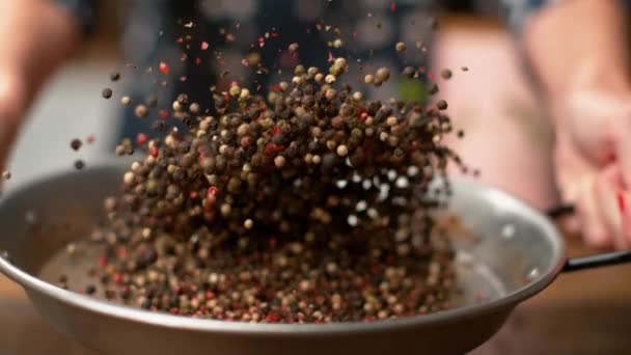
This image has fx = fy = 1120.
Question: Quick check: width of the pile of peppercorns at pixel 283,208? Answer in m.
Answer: About 0.165 meters

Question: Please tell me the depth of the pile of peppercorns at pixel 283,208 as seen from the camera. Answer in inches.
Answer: About 20.7 inches

